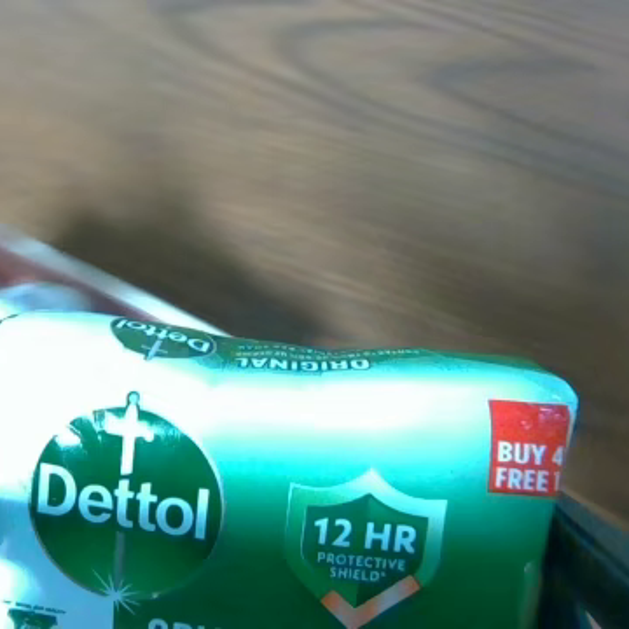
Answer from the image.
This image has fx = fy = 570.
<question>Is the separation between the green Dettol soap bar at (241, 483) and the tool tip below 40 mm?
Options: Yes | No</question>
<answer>Yes</answer>
